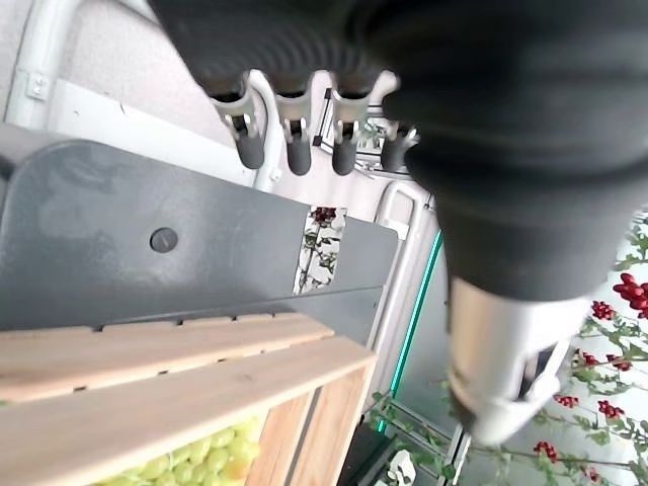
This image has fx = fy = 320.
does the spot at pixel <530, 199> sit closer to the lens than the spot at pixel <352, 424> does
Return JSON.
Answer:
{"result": true}
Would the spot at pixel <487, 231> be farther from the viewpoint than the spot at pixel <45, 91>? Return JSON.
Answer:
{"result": false}
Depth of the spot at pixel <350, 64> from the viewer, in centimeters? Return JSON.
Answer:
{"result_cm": 7.2}
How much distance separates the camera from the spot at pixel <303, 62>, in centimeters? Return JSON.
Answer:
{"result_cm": 7.3}
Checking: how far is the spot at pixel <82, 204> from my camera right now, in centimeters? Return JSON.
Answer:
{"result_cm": 22.5}
